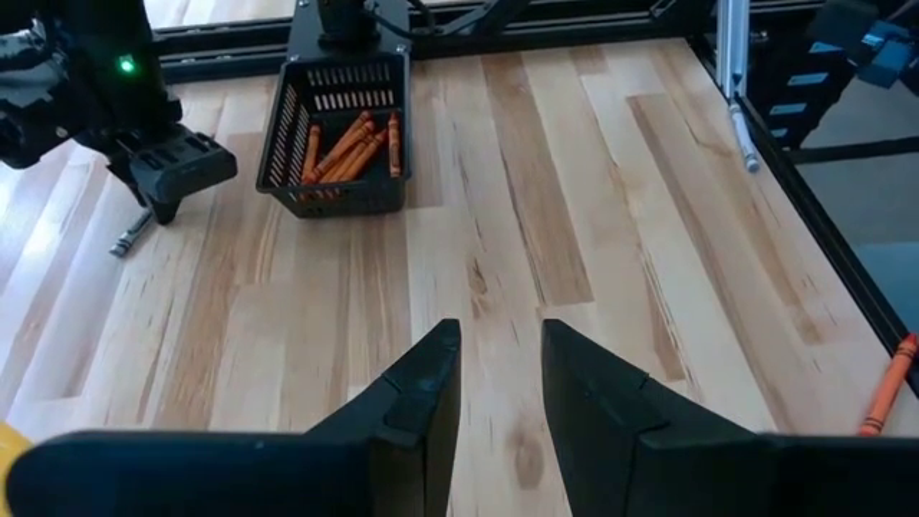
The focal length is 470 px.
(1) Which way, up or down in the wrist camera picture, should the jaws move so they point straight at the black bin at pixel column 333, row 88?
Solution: up
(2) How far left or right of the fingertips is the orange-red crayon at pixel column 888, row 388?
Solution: right: 0.26 m
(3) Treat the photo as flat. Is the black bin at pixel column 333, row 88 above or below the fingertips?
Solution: above
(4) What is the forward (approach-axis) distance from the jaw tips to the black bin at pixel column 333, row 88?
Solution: 0.36 m
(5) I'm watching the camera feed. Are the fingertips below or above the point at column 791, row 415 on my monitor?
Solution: above
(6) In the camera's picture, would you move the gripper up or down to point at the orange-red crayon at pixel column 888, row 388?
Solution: down
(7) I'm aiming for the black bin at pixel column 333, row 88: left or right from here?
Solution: left
